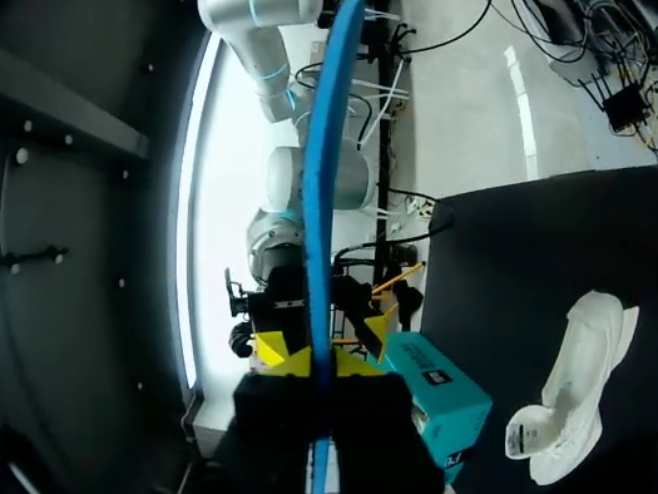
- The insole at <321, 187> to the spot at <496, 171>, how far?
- ~1.70 meters
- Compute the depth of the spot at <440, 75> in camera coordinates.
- ~1.85 meters
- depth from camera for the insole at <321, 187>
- ~0.08 meters
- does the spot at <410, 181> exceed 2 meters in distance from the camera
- yes
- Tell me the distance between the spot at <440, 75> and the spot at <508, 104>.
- ~0.99 meters
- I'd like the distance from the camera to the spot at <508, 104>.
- ~1.14 meters
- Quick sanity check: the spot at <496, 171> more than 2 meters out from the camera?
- no
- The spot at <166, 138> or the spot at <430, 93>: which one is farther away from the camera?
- the spot at <166, 138>
